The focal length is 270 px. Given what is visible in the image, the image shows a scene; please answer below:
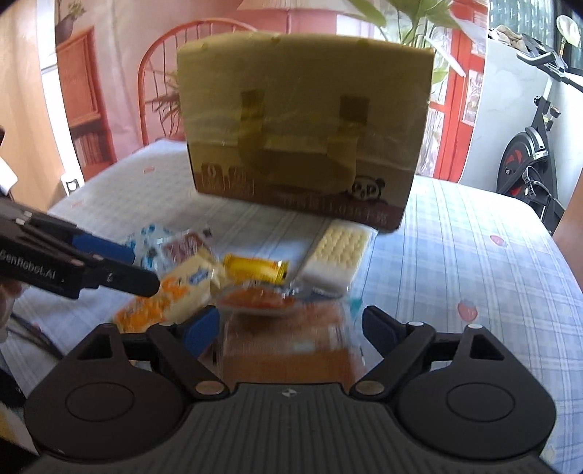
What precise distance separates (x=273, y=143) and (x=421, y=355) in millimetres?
264

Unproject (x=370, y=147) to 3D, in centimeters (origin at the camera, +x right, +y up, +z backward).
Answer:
(8.3, 9.4, -25.7)

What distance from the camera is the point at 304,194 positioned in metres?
0.319

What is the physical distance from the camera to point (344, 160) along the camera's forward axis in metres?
0.275

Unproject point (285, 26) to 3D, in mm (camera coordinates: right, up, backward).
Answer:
(-6, 468, -459)

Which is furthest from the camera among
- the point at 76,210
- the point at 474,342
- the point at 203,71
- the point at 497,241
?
the point at 76,210

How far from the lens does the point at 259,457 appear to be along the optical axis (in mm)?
36

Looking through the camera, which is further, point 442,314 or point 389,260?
point 389,260

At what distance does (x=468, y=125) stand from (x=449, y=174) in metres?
0.146

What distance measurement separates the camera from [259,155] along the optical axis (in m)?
0.304

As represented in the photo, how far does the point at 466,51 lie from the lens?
422 millimetres

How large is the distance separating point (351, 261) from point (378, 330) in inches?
5.71

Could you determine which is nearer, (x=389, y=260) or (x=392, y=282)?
(x=392, y=282)

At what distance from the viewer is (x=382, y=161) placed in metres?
0.262

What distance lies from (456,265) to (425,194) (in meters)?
0.161

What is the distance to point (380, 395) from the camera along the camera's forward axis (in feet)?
0.171

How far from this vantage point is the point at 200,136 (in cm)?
31.9
